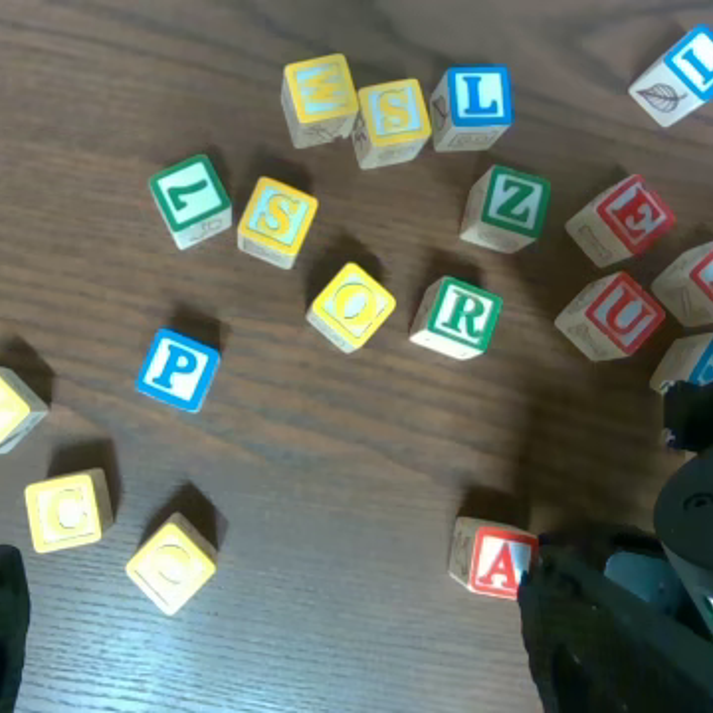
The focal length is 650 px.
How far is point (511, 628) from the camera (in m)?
0.317
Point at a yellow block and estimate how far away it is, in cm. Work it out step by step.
Location: (70, 498)
Opposite edges: (62, 475), (76, 545)
Size in pixels = √((76 − 62)² + (545 − 475)²) = 71 px
Real size ≈ 3.1 cm
Depth = focal length × real size / size in pixels = 650 × 3.1 / 71 = 28.4 cm
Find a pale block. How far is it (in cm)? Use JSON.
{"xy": [712, 284], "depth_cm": 30.5}
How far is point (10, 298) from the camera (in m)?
0.321
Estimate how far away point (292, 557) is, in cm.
31.5
